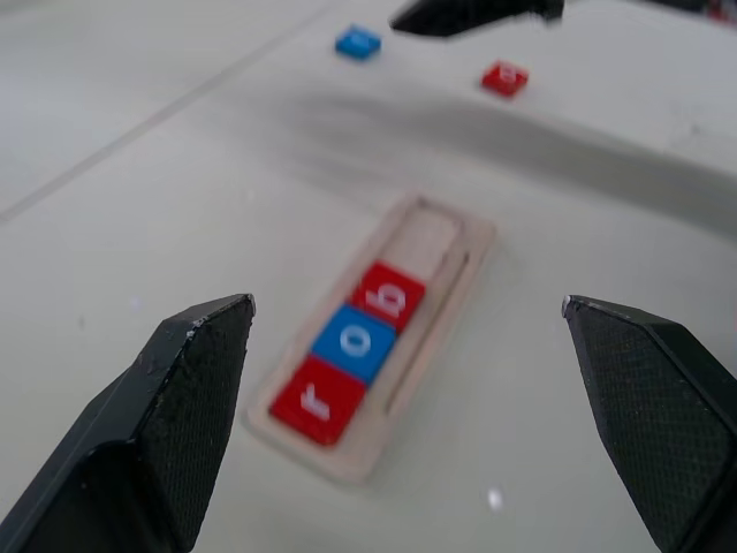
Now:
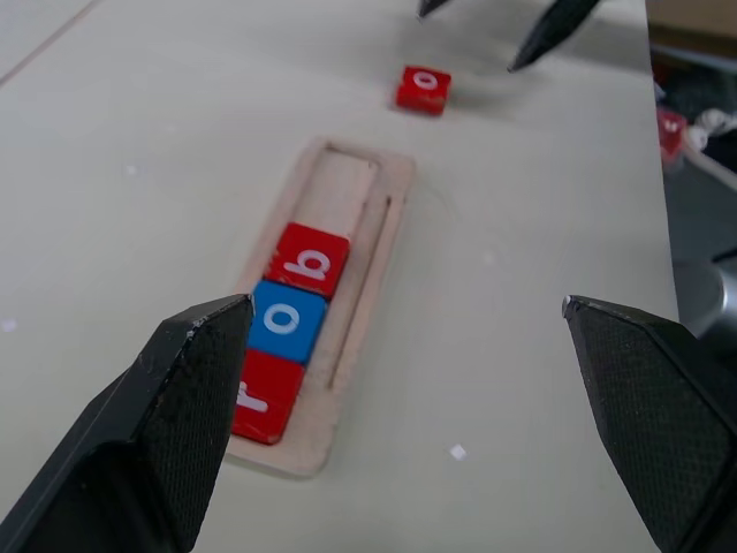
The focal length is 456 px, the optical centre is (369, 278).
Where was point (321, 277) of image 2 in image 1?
[396, 311]
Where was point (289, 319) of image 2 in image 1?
[361, 343]
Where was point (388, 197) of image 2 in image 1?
[467, 254]
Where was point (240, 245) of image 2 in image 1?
[329, 273]
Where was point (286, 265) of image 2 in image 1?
[367, 295]
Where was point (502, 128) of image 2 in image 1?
[584, 209]
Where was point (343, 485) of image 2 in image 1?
[383, 502]
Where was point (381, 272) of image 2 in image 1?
[450, 318]
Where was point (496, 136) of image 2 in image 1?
[578, 216]
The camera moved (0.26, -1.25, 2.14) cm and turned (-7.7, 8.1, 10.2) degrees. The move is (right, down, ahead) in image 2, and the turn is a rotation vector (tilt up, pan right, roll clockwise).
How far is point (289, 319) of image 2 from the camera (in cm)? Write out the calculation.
Match in image 1: (361, 343)
Lens distortion: small
With the camera's turn undone = (361, 343) rotated by (7.7, -8.1, -10.2) degrees = (303, 288)
Disparity in y = 288 - 319 = -31 px
Pixels from centre = 288 - 278 = 10 px
Depth = (focal length * move down - pixels from centre * move ahead) / disparity = (456 * (-1.25) - 10 * 2.14) / (-31) = (-570 - 21.4) / (-31) = -591.4 / (-31) = 19.1 cm
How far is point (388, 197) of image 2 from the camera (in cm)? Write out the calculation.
Match in image 1: (467, 254)
Lens distortion: small
With the camera's turn undone = (467, 254) rotated by (7.7, -8.1, -10.2) degrees = (391, 182)
Disparity in y = 182 - 197 = -15 px
Pixels from centre = 182 - 278 = -96 px
Depth = (focal length * move down - pixels from centre * move ahead) / disparity = (456 * (-1.25) - (-96) * 2.14) / (-15) = (-570 - (-205.44)) / (-15) = -364.56 / (-15) = 24.3 cm
